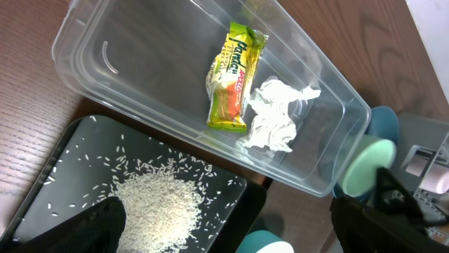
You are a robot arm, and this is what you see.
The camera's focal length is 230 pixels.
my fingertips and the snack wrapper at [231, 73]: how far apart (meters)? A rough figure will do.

0.18

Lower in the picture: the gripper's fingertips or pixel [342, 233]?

pixel [342, 233]

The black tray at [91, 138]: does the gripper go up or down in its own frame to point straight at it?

down

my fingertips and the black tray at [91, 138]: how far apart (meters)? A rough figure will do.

0.20

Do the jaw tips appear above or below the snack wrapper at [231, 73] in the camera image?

below

